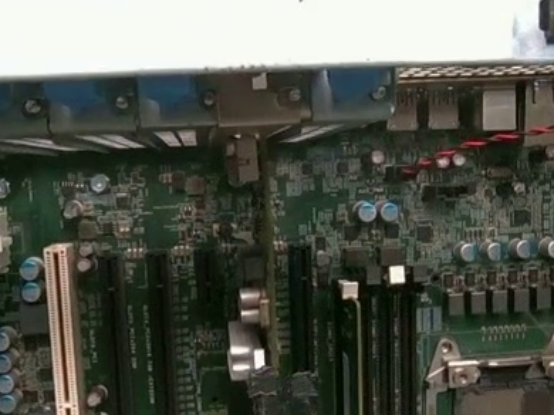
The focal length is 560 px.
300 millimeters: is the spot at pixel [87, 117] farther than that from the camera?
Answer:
no
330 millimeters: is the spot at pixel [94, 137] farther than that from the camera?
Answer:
no
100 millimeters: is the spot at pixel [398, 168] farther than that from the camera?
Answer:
yes
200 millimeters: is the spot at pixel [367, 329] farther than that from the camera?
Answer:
yes
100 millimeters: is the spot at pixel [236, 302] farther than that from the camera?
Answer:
yes
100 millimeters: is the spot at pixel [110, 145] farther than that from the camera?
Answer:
yes
